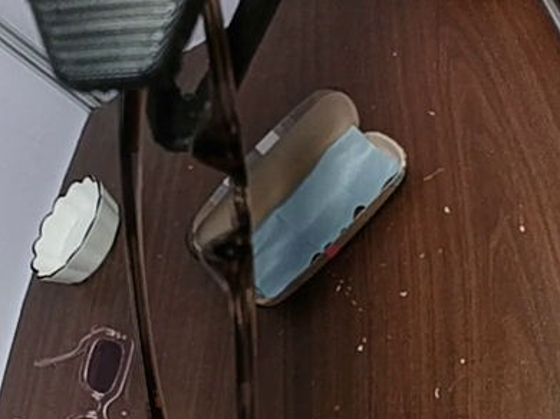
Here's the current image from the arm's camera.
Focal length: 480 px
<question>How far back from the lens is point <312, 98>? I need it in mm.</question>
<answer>328 millimeters</answer>
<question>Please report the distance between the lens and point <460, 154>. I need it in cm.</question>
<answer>32.9 centimeters</answer>
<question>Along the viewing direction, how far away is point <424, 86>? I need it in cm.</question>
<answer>37.9 centimeters</answer>
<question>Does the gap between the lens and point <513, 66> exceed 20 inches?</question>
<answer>no</answer>
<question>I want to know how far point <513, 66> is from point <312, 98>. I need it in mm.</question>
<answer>163 millimeters</answer>
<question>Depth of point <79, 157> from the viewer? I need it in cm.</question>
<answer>73.5 centimeters</answer>
